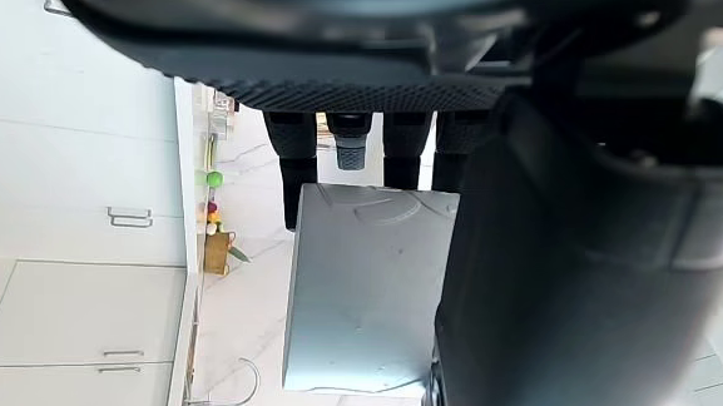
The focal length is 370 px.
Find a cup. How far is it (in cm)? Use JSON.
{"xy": [364, 285], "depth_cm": 10.4}
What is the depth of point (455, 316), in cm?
6.3
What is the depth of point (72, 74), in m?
0.928
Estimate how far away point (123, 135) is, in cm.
109.4
